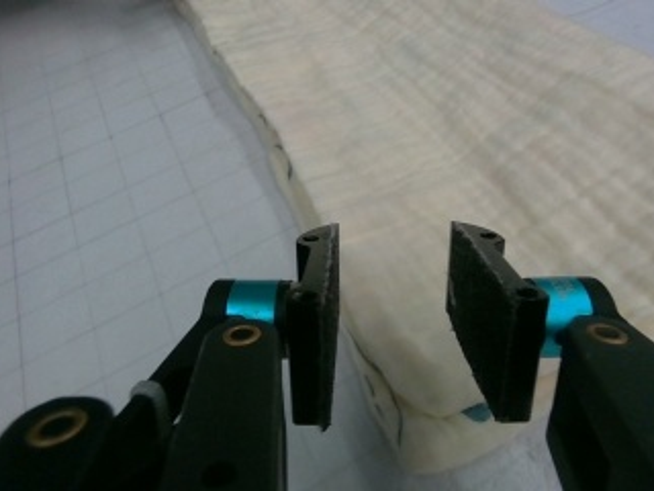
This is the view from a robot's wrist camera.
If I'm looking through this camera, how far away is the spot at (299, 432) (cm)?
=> About 12.0 cm from the camera.
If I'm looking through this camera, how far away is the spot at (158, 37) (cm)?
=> About 25.8 cm from the camera.
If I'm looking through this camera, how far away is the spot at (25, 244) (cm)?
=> About 18.1 cm from the camera.
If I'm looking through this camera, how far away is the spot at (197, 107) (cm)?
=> About 21.3 cm from the camera.
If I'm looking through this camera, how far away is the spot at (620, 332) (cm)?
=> About 6.2 cm from the camera.
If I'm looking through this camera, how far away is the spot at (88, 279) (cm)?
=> About 16.4 cm from the camera.
